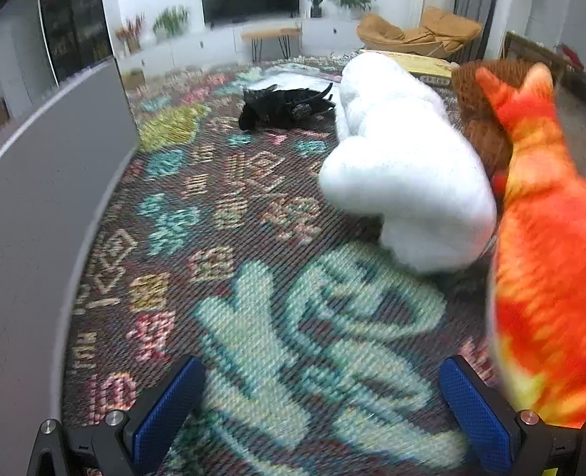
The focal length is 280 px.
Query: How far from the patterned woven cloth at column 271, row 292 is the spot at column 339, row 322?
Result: 3.5 centimetres
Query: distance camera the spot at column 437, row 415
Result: 8.8 centimetres
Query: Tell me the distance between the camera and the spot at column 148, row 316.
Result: 12.6 centimetres
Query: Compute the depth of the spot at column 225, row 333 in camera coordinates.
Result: 11.9 centimetres
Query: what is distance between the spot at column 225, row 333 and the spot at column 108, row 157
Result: 17.8 centimetres
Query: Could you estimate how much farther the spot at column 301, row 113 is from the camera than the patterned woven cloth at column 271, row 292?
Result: 8.9 centimetres
